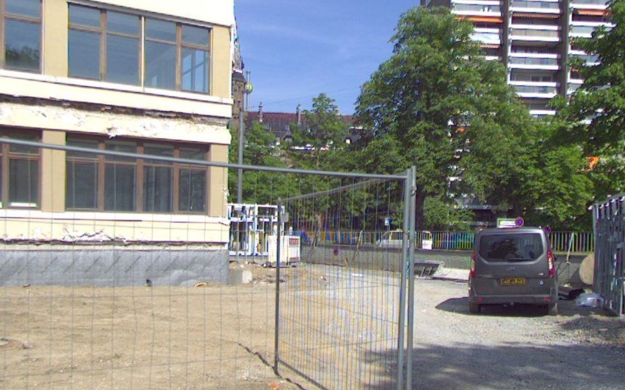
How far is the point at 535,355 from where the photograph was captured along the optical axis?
29.9ft

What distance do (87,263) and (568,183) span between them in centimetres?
3574

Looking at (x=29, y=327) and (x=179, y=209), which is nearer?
(x=29, y=327)

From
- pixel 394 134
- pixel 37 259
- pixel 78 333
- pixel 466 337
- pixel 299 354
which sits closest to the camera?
pixel 299 354

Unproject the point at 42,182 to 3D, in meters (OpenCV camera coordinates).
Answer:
(-8.69, -0.37, 21.29)

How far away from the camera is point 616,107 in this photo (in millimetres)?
23852

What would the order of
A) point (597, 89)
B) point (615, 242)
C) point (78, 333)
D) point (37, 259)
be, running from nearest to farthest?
point (78, 333) < point (615, 242) < point (37, 259) < point (597, 89)

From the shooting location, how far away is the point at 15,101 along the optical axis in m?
21.1

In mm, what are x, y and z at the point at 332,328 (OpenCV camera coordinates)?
(337, 2246, 11513)

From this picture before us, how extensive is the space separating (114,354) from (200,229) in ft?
53.3

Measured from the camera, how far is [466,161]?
1196 inches

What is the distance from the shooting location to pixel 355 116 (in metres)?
37.7

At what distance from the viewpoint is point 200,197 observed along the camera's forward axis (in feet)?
79.8

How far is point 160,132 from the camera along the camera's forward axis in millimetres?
23314

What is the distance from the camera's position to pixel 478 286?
548 inches

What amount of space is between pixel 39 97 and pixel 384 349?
16.2 meters

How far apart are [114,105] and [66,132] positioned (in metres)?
1.84

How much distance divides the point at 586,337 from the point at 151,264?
15808mm

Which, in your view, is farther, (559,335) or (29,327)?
(559,335)

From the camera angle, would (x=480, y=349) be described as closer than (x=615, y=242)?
Yes

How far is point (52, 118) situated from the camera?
21.5 meters

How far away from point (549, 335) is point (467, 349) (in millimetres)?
2045

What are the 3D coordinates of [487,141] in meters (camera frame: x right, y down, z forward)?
(8.23, -2.39, 32.18)
